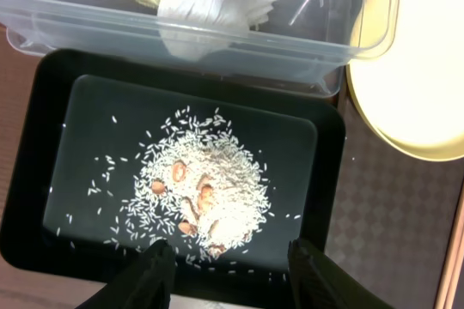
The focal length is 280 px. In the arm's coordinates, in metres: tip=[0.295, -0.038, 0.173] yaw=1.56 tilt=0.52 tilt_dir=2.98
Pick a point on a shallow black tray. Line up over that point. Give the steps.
Shallow black tray: at (32, 248)
Where the gripper would land: (211, 200)
Gap right in the picture ~ -0.161 m
Gap up in the picture ~ -0.044 m
Picture right, in the arm's axes = (cos(yaw), sin(yaw)) = (cos(1.56), sin(1.56)) = (0.011, 1.000)
Picture up, in the arm's axes = (-sin(yaw), cos(yaw)) = (-1.000, 0.011)
Move = gap right * picture right + gap up * picture up = -0.161 * (0.011, 1.000) + (-0.044) * (-1.000, 0.011) = (0.042, -0.161) m
Target = tip + move = (0.295, -0.038) + (0.042, -0.161) = (0.337, -0.199) m
Length of the move = sqrt(0.042**2 + (-0.161)**2) = 0.166 m
Lined up to begin with (within 0.02 m)? 0.166 >= 0.02, so no
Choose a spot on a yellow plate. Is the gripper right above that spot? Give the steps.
Yellow plate: at (425, 89)
Where the gripper would land: (211, 200)
Gap right in the picture ~ 0.222 m
Gap up in the picture ~ 0.116 m
Picture right, in the arm's axes = (cos(yaw), sin(yaw)) = (cos(1.56), sin(1.56)) = (0.011, 1.000)
Picture up, in the arm's axes = (-sin(yaw), cos(yaw)) = (-1.000, 0.011)
Move = gap right * picture right + gap up * picture up = 0.222 * (0.011, 1.000) + 0.116 * (-1.000, 0.011) = (-0.114, 0.223) m
Target = tip + move = (0.295, -0.038) + (-0.114, 0.223) = (0.181, 0.185) m
Length of the move = sqrt((-0.114)**2 + 0.223**2) = 0.250 m
Lined up (within 0.02 m)? 0.250 >= 0.02, so no
